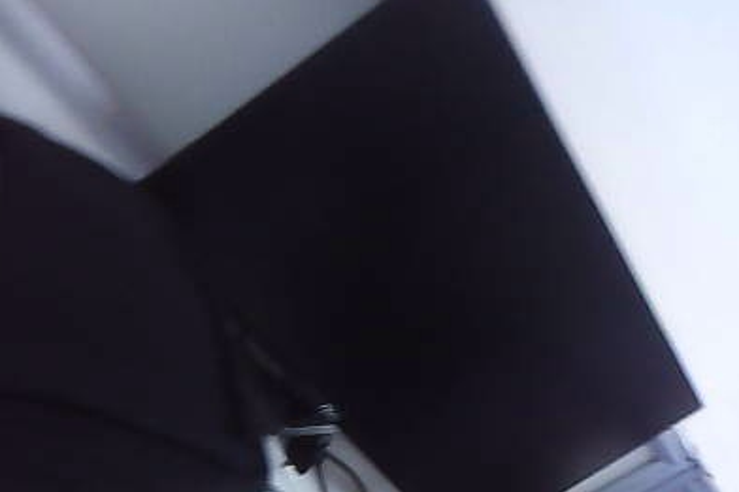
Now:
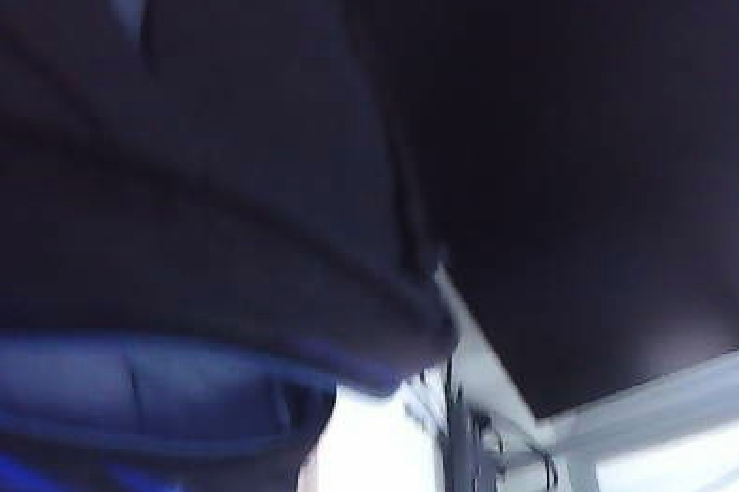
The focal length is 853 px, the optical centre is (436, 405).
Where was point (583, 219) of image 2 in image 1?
[449, 361]
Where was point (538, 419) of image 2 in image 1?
out of view
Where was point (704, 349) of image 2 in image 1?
[593, 456]
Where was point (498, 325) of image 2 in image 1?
[399, 467]
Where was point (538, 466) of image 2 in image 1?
out of view
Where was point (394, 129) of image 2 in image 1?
[224, 318]
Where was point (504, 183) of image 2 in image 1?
[371, 343]
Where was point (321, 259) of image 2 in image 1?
[132, 433]
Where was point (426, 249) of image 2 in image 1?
[257, 411]
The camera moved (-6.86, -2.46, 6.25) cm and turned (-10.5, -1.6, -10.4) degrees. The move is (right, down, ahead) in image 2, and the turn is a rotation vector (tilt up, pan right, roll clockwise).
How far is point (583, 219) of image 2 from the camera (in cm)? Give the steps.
Same point in image 1: (449, 361)
Lens distortion: small
Corrected for the turn = (449, 361) rotated by (10.5, 1.6, 10.4) degrees = (496, 207)
Parallax in x = 496 - 583 = -87 px
Pixels from centre = 496 - 436 = 60 px
Depth = (focal length · move right - pixels from centre · move ahead) / parallax = (853 · (-6.86) - 60 · 6.25) / (-87) = (-5851.58 - 375) / (-87) = -6226.58 / (-87) = 71.6 cm
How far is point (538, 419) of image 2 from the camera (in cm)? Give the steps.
Same point in image 1: out of view, so can't triangulate
Depth ≈ 91.9 cm
